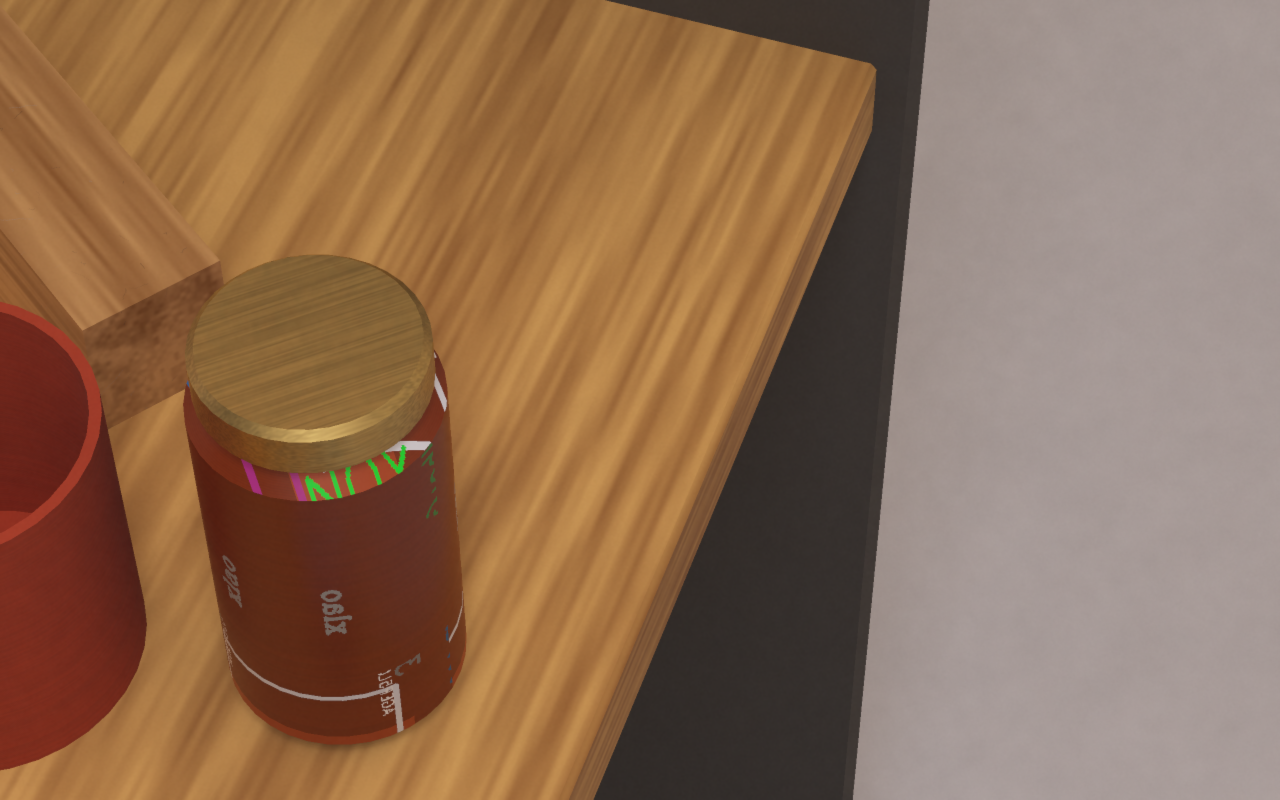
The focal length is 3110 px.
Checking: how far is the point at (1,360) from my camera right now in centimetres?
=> 77.6 cm
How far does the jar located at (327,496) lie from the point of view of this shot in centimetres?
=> 70.0 cm
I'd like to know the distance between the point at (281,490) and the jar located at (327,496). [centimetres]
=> 1.0 cm
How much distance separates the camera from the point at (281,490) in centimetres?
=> 70.0 cm
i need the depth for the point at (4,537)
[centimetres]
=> 71.7 cm
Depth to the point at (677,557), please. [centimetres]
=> 83.2 cm
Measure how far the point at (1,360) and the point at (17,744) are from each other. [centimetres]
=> 9.6 cm
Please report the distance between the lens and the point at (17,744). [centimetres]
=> 77.3 cm
